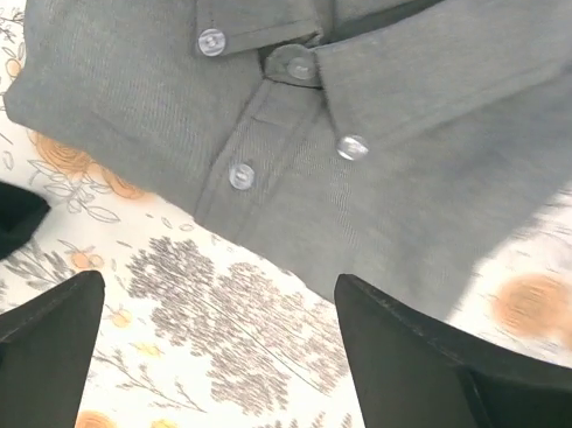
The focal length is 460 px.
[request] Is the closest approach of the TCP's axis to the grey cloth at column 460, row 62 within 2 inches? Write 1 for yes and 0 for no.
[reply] 0
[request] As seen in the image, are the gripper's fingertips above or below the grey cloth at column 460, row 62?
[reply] below
